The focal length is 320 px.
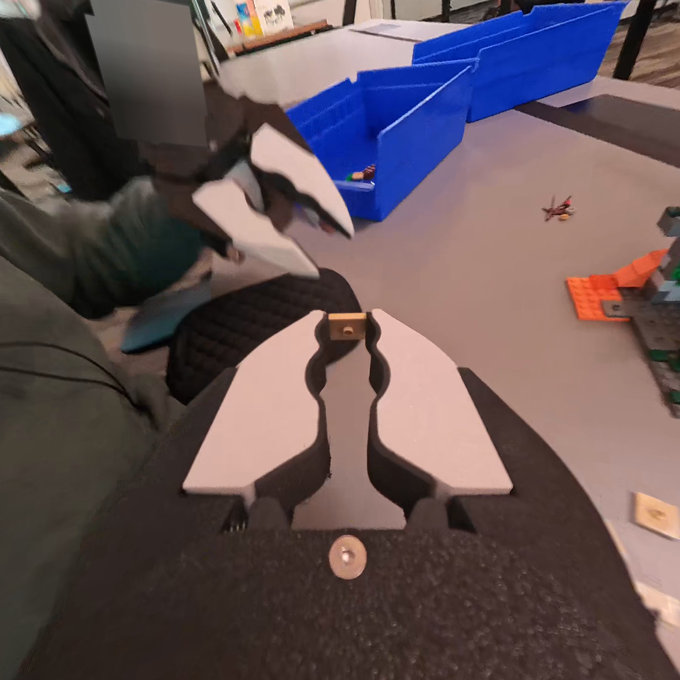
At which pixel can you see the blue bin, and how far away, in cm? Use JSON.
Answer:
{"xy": [419, 122], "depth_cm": 36.9}

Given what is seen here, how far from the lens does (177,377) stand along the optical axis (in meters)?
0.27

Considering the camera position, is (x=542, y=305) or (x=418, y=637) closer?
(x=418, y=637)

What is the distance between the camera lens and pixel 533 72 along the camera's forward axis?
0.52 meters

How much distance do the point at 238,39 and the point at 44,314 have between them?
3143 millimetres

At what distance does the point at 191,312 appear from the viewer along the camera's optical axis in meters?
0.33

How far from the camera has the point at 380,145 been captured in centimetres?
32.3

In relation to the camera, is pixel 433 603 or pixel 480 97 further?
pixel 480 97

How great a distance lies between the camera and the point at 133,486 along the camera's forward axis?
6.5 centimetres

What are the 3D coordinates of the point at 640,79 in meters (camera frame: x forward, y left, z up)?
(2.382, -2.362, 2.050)

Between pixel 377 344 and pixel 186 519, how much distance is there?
2.69 inches

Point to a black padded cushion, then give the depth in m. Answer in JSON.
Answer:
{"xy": [256, 325], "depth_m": 0.292}

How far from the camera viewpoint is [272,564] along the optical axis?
50mm

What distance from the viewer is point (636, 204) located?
12.65 inches

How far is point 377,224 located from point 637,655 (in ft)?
1.33

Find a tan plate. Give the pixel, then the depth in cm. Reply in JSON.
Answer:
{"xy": [655, 515], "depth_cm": 15.7}

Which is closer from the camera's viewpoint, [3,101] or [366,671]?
[366,671]

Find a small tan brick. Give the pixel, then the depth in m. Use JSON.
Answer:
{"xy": [347, 325], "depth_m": 0.133}

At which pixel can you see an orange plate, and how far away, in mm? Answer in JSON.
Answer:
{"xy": [595, 297], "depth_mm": 251}

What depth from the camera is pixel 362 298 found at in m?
0.31

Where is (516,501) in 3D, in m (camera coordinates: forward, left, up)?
(0.061, -0.034, -0.031)

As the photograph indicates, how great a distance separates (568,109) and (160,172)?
2.125 ft
